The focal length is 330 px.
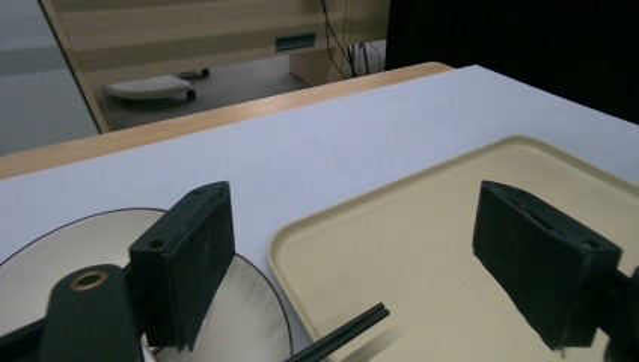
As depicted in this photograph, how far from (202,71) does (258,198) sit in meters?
1.996

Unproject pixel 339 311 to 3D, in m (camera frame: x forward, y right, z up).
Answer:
(0.235, 0.014, -0.094)

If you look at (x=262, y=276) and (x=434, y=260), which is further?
(x=434, y=260)

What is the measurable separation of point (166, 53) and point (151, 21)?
120mm

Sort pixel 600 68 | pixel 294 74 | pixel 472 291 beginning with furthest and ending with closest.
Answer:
pixel 294 74 → pixel 600 68 → pixel 472 291

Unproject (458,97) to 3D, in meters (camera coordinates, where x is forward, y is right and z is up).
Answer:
(0.537, 0.229, 0.138)

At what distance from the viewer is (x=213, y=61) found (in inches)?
54.36

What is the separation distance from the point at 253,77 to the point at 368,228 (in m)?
1.944

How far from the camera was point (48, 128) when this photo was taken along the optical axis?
3.759 ft

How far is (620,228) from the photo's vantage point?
308 mm

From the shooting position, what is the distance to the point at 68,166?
0.359m

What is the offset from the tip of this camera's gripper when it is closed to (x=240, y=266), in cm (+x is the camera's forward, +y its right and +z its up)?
(11.9, -6.6, -5.3)

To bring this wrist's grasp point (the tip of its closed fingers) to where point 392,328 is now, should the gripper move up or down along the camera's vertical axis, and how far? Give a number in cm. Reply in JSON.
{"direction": "down", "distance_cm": 9.5}

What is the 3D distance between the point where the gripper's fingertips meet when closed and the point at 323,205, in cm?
21.1

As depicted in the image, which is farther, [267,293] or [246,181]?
[246,181]

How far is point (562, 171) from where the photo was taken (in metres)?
0.378

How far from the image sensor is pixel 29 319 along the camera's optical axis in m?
0.176

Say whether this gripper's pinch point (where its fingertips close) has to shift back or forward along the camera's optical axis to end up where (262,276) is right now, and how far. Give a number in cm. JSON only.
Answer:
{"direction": "forward", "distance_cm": 10.8}

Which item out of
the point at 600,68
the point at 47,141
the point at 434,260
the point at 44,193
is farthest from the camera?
the point at 47,141

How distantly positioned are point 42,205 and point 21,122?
1094 mm

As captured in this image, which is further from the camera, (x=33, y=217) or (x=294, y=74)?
(x=294, y=74)

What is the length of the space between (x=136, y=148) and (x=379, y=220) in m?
0.298

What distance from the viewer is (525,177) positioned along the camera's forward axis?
1.204 ft

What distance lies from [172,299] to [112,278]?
12mm

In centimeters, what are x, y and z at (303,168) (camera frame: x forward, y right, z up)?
(37.2, -1.8, 1.5)

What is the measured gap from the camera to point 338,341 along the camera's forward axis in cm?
18.6

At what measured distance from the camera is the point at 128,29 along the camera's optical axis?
1163 mm
